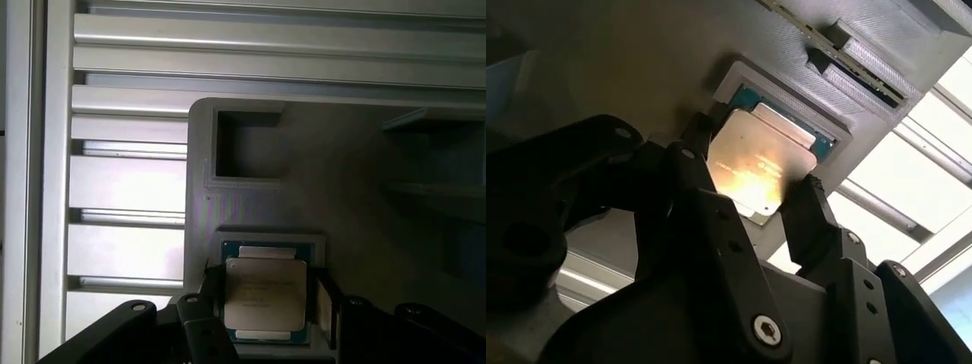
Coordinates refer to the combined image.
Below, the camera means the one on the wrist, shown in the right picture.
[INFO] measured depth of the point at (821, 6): 12.5 cm.
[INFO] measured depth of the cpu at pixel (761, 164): 14.8 cm.
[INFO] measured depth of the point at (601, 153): 9.5 cm.
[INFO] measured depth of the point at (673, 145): 11.8 cm.
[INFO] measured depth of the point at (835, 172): 16.1 cm.
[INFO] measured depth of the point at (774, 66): 13.7 cm.
